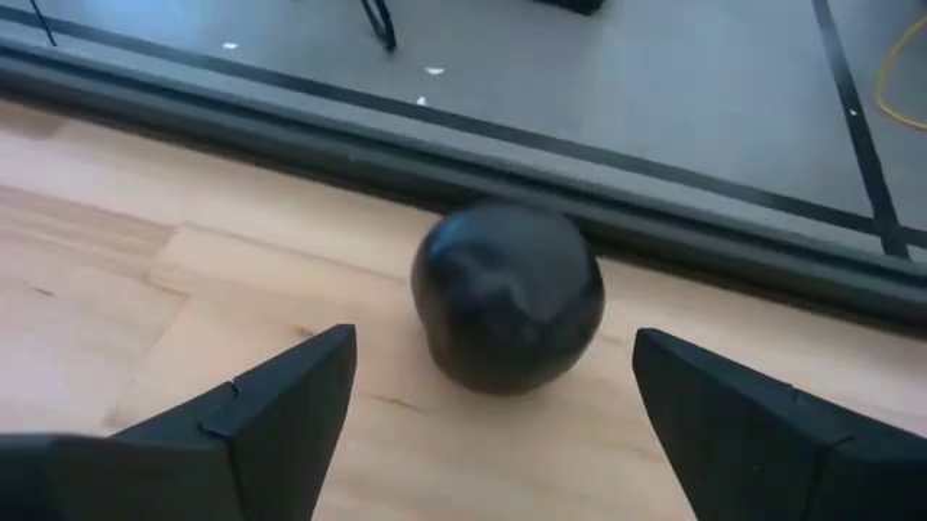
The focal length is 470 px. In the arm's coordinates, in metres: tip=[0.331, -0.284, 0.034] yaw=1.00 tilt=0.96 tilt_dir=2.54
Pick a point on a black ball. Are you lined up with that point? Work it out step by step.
Black ball: pixel (509, 295)
Going straight down, the gripper lands at: (496, 377)
Gap right in the image ≈ 0.002 m
Gap up in the image ≈ 0.015 m
Image right, in the arm's axes = (cos(yaw), sin(yaw)) = (cos(1.00), sin(1.00)) = (0.540, 0.841)
Image up, in the arm's axes = (-sin(yaw), cos(yaw)) = (-0.841, 0.540)
Move = gap right · image right + gap up · image up = 0.002 · (0.540, 0.841) + 0.015 · (-0.841, 0.540) = (-0.012, 0.010) m
Goal = tip + move = (0.331, -0.284) + (-0.012, 0.010) = (0.319, -0.274) m
Distance to move = √((-0.012)² + 0.010²) = 0.016 m
Lined up (within 0.02 m)? 0.016 < 0.02, so yes
